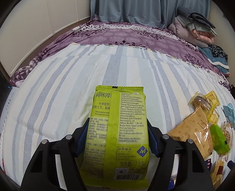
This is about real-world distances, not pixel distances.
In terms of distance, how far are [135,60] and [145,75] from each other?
0.076m

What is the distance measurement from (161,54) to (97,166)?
0.524 meters

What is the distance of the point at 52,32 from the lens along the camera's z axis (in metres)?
0.404

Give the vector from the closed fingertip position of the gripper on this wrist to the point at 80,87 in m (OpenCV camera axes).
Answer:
(-0.075, -0.054, 0.045)

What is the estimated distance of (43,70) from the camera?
0.222 m

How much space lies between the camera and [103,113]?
97 millimetres

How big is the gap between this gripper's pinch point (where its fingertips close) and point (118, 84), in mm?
78

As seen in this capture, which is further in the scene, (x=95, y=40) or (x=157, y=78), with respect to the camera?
(x=95, y=40)

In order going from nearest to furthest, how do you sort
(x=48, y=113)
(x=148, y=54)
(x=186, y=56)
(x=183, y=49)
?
(x=48, y=113) < (x=148, y=54) < (x=186, y=56) < (x=183, y=49)

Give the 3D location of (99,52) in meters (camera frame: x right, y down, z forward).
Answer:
(-0.072, -0.191, 0.359)

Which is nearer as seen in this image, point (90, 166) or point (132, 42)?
point (90, 166)

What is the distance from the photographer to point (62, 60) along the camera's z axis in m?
0.255

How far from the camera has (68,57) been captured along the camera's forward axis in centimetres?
26.4

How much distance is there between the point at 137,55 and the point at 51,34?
0.616m

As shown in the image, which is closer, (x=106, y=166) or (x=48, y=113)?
(x=106, y=166)

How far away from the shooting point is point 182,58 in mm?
444

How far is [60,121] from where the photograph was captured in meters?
0.128

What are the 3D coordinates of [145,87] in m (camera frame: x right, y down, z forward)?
(0.060, -0.019, 0.181)

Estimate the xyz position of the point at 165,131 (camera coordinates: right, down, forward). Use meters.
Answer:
(0.079, 0.056, 0.122)

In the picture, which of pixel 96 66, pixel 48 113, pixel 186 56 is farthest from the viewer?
pixel 186 56

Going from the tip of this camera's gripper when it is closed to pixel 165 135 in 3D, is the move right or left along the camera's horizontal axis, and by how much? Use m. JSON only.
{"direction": "right", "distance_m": 0.049}

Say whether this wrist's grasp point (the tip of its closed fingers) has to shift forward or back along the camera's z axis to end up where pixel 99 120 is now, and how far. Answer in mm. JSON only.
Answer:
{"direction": "back", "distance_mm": 38}

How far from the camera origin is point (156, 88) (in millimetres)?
179

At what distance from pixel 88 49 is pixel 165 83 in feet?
1.253

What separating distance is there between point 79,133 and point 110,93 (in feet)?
0.197

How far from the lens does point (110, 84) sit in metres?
0.181

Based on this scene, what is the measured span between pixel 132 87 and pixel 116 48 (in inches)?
13.88
